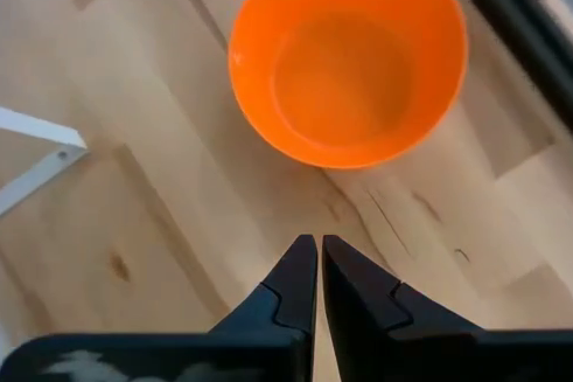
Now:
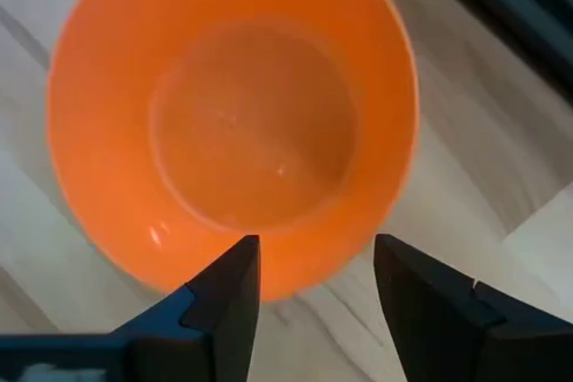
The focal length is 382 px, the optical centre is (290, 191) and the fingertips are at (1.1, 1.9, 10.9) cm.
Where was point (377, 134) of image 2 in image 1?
[427, 95]
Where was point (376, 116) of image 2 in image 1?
[428, 83]
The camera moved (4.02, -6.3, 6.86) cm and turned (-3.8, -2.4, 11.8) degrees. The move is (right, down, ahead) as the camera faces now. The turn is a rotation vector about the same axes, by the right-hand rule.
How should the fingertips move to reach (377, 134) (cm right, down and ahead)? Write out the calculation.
Match in image 1: (427, 95)
Lens distortion: small
Corrected for the turn = (427, 95) rotated by (3.8, 2.4, -11.8) degrees = (422, 37)
Disparity in y = 37 - 134 = -97 px
Pixels from centre = 37 - 191 = -154 px
Depth = (focal length × move down - pixels from centre × move ahead) / disparity = (382 × (-6.3) - (-154) × 6.86) / (-97) = (-2406.6 - (-1056.44)) / (-97) = -1350.16 / (-97) = 13.9 cm
Right of the camera = (x - centre x) × depth / focal length = (377 - 290) × 13.9 / 382 = 3.2 cm
Down from the camera = (y - centre y) × depth / focal length = (134 - 191) × 13.9 / 382 = -2.1 cm
Offset = (right, down, depth) - fingertips = (3.2, -2.1, 13.9) - (1.1, 1.9, 10.9) = (2.1, -4.0, 3.0) cm
Would the fingertips close on that exact spot? no
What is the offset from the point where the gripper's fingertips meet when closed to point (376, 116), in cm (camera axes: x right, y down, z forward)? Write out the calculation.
Match in image 1: (428, 83)
Lens distortion: small
Corrected for the turn = (428, 83) rotated by (3.8, 2.4, -11.8) degrees = (421, 24)
Disparity in y = 24 - 116 = -92 px
Pixels from centre = 24 - 191 = -167 px
Depth = (focal length × move down - pixels from centre × move ahead) / disparity = (382 × (-6.3) - (-167) × 6.86) / (-92) = (-2406.6 - (-1145.62)) / (-92) = -1260.98 / (-92) = 13.7 cm
Right of the camera = (x - centre x) × depth / focal length = (376 - 290) × 13.7 / 382 = 3.1 cm
Down from the camera = (y - centre y) × depth / focal length = (116 - 191) × 13.7 / 382 = -2.7 cm
Offset = (right, down, depth) - fingertips = (3.1, -2.7, 13.7) - (1.1, 1.9, 10.9) = (2.0, -4.6, 2.8) cm
Would the fingertips close on that exact spot? no
